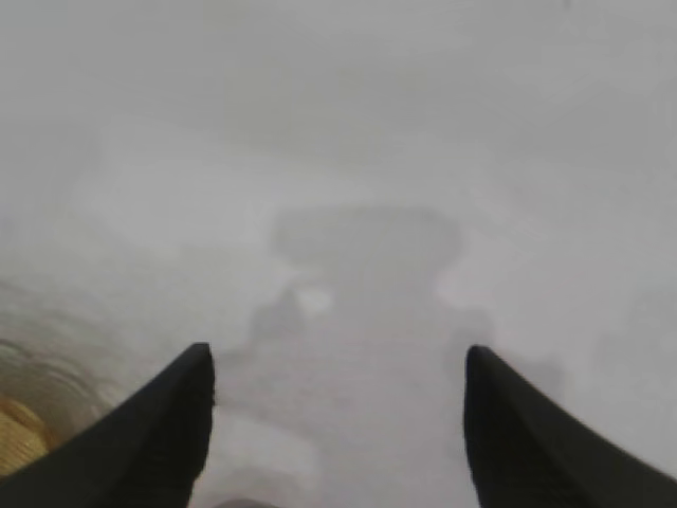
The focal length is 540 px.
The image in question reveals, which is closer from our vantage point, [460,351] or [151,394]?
[151,394]

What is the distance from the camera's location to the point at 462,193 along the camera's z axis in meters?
0.28

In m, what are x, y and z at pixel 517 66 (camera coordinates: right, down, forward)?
(0.091, -0.091, 0.282)

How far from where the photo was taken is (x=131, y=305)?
277mm

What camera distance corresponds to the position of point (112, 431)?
0.276 feet

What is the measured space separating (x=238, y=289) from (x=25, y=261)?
112mm

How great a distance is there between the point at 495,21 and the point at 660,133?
100mm

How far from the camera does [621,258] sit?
267 millimetres

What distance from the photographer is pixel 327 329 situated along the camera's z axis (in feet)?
0.89

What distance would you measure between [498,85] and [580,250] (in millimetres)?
93

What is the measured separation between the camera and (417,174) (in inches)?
10.94

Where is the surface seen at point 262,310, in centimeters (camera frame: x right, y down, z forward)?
(-4.0, 3.4, 27.3)

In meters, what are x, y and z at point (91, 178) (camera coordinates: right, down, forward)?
(-0.131, -0.034, 0.287)

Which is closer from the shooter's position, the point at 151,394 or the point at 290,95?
the point at 151,394

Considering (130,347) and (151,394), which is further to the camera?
(130,347)

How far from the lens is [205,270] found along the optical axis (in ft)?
0.91

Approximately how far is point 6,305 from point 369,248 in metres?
0.19

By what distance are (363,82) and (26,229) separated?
0.19 m

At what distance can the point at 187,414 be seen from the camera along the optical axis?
10.2 cm

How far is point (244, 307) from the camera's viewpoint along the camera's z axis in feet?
0.90

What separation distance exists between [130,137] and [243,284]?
99 millimetres
